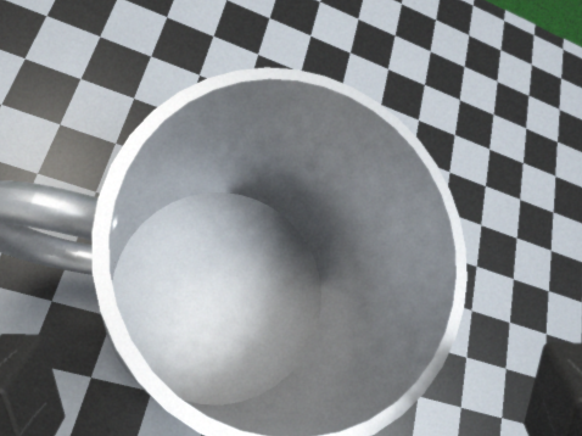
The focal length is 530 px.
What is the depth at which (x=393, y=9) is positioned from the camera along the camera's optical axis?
27.8 cm

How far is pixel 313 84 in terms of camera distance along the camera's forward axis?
13.3cm

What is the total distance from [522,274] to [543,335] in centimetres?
3.0

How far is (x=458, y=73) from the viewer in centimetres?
28.1

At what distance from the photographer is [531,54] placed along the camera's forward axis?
30.2 centimetres

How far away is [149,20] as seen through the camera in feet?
0.767

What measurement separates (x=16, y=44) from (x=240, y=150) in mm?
111

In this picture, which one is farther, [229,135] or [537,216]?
[537,216]

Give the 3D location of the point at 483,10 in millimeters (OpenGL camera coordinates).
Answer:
(112, 121, -299)

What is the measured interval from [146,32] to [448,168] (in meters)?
0.156

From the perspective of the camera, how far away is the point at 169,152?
0.484 feet

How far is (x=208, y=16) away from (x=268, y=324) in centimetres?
14.2

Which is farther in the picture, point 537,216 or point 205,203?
point 537,216

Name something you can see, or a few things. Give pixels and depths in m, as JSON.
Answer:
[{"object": "mug", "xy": [258, 258], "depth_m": 0.218}]

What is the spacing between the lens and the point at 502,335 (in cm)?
24.9

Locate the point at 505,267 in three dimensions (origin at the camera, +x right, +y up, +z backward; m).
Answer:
(0.106, -0.024, -0.259)

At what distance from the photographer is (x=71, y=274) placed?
0.200 m
